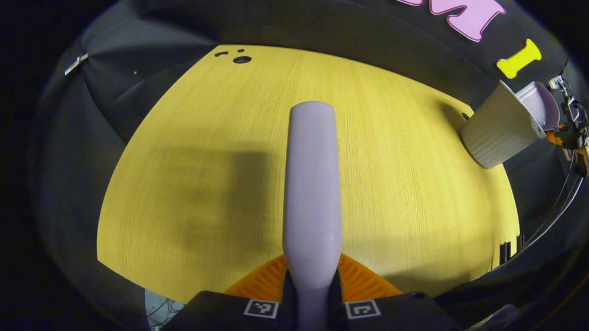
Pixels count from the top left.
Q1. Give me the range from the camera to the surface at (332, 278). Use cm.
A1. 9.6 cm

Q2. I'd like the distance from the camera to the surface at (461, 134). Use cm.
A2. 40.9 cm

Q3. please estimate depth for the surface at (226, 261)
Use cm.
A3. 20.7 cm

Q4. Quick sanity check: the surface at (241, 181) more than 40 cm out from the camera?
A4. no

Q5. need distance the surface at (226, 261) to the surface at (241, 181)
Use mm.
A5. 129 mm

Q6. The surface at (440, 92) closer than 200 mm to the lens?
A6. no

